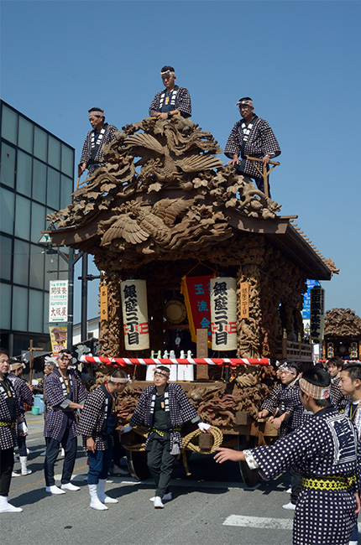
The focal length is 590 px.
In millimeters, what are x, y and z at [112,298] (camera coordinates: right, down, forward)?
(-1204, 465, 10359)

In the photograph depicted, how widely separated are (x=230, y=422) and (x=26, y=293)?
2213 cm

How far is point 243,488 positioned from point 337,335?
1796cm

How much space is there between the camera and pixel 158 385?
27.1 feet

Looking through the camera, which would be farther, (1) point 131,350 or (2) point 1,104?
(2) point 1,104

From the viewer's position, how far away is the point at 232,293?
9547mm

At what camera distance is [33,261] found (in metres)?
29.8

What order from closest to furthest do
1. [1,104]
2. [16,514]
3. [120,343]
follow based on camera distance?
[16,514] → [120,343] → [1,104]

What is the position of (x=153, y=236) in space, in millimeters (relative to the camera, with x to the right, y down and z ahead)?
(-437, -584, 9422)

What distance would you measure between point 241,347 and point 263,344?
0.45 meters

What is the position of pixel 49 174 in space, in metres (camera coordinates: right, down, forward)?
(-6.99, -5.24, 31.53)

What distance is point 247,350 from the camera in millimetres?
9195

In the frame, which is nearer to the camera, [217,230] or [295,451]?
[295,451]

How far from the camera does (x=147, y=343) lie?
10.3 metres

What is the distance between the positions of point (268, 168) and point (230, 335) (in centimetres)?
309

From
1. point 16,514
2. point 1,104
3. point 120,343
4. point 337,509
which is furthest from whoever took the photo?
point 1,104

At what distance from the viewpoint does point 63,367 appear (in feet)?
29.6

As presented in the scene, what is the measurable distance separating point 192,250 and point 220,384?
84.8 inches

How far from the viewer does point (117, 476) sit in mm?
9922

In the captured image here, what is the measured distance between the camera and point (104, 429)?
7.96m

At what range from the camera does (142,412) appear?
8.45 meters

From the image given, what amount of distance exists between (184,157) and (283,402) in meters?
4.13

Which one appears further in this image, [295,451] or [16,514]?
[16,514]
